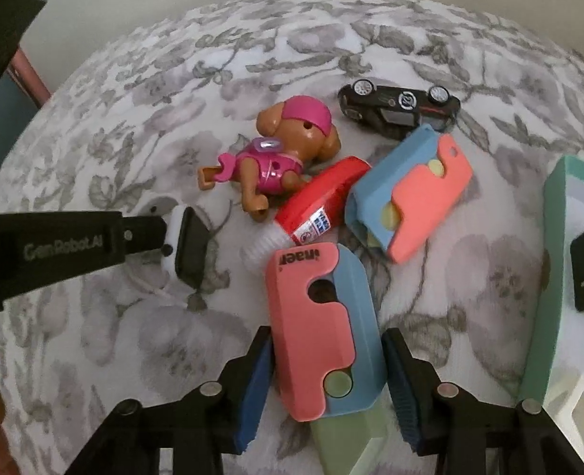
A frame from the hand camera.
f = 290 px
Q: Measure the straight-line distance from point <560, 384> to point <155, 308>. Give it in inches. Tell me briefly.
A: approx 8.8 inches
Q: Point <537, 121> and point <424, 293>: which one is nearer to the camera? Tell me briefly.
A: Point <424, 293> is closest.
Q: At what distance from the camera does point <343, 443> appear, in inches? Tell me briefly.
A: It's 3.5 inches away.
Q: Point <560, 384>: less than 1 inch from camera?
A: nope
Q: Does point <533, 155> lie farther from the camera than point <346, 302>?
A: yep
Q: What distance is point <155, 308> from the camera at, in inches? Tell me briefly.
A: The camera is 6.0 inches from point <155, 308>.
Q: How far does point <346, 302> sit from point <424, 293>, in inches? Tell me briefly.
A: Close to 1.7 inches.
